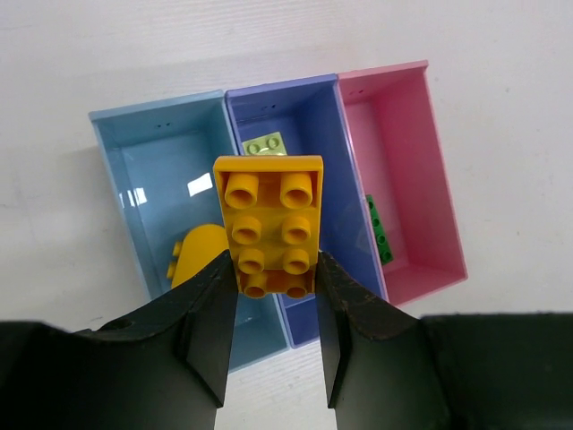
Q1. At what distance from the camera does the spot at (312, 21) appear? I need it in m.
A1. approx. 0.300 metres

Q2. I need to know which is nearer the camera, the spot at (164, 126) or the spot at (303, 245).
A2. the spot at (303, 245)

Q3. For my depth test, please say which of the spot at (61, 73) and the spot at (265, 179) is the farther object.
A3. the spot at (61, 73)

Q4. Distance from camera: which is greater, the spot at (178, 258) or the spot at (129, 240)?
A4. the spot at (178, 258)

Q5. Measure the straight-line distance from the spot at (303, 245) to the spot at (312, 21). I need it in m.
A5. approx. 0.253 metres

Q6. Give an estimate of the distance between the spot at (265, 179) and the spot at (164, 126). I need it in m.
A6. approx. 0.155 metres

